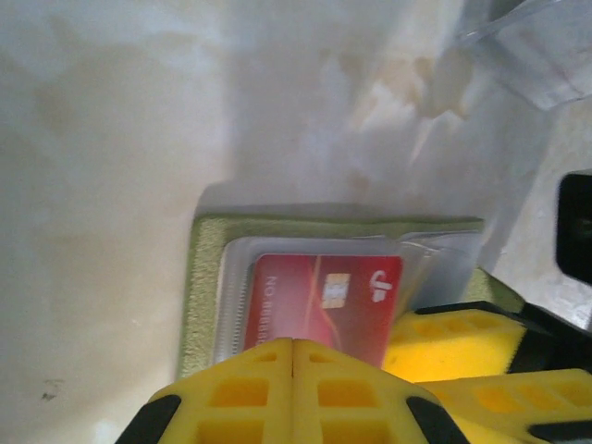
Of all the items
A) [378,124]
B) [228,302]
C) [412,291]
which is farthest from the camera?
[412,291]

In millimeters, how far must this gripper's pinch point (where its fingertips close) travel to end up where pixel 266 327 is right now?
13

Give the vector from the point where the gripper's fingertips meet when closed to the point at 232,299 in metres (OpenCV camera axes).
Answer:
(-0.016, -0.014, 0.005)

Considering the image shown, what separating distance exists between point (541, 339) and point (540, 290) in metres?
0.194

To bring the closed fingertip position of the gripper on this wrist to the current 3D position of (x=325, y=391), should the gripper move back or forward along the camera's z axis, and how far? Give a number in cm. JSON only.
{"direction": "back", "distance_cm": 2.2}

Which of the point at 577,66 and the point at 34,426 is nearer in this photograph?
the point at 34,426

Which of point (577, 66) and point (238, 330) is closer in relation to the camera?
point (238, 330)

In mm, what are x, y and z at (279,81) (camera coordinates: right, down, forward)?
(-3, -37, 93)

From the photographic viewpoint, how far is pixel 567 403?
9.7cm

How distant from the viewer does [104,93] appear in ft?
0.229

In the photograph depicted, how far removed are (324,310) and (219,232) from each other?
0.042 m

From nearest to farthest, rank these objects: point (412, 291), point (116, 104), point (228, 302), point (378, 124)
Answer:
point (116, 104) < point (228, 302) < point (378, 124) < point (412, 291)

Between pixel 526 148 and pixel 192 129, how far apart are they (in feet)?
0.644

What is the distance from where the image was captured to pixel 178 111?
79 mm

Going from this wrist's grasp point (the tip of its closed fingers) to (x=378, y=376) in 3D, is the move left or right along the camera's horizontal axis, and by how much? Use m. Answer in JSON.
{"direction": "right", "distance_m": 0.017}

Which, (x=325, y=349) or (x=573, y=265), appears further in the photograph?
(x=573, y=265)

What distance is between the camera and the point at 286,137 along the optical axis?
9.9cm

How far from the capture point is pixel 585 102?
0.794 feet

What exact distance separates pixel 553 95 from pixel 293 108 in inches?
6.49

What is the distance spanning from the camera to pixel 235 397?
0.242ft

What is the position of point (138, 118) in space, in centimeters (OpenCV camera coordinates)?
(-3.1, -2.2, 7.5)

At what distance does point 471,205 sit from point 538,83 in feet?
0.216

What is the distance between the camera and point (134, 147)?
0.076 metres

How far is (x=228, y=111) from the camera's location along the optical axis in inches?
3.41

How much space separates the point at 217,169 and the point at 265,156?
0.046 ft

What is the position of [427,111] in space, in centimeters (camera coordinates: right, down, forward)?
(5.2, -4.3, 13.6)

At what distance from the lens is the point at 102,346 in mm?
83
